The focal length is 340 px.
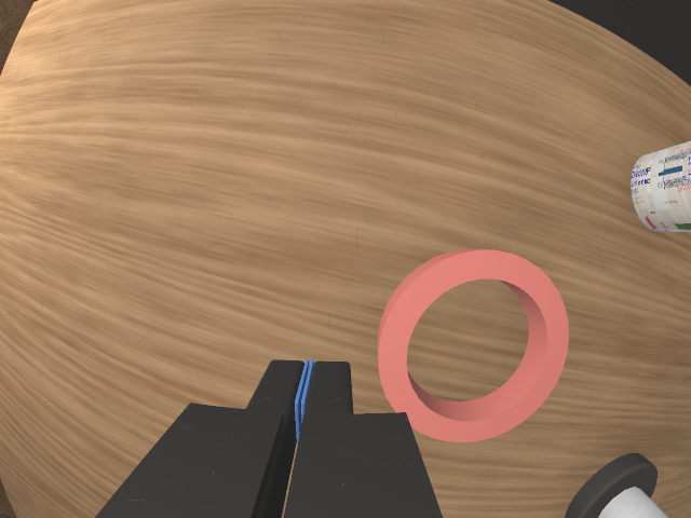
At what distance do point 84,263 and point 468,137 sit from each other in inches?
10.58

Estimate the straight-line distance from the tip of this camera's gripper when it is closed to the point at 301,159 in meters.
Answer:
0.12

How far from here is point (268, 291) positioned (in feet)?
0.60

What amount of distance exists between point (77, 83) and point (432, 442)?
37.8 cm

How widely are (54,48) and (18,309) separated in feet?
0.82

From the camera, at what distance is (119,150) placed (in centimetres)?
18.8

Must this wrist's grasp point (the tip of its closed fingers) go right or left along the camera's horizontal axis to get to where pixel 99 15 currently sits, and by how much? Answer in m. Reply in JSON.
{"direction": "left", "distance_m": 0.206}

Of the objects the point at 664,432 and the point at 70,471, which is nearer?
the point at 664,432

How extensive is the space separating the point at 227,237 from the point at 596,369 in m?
0.25

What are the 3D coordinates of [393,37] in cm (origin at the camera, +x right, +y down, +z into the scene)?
(2.9, -13.3, 17.0)

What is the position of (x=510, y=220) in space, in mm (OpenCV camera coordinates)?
(91, -21, 171)

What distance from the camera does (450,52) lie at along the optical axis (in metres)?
0.17

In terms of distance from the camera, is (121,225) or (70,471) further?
(70,471)

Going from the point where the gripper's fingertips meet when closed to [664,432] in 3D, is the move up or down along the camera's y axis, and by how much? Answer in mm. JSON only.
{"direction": "down", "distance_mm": 108}

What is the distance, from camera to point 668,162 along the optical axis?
122mm

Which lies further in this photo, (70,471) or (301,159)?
(70,471)

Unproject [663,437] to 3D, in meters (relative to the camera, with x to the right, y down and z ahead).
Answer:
(0.273, 0.153, 0.166)

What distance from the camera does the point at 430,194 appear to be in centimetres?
17.4

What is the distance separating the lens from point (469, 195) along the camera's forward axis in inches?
6.78

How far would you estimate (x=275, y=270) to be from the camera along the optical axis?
18.2 centimetres

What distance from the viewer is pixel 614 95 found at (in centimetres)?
15.9

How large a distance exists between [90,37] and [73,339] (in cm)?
25.6

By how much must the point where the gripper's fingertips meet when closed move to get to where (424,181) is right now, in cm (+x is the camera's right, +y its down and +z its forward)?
(5.4, -8.1, 6.7)

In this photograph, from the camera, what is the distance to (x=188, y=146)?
0.601 ft

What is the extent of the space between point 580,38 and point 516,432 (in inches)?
10.69
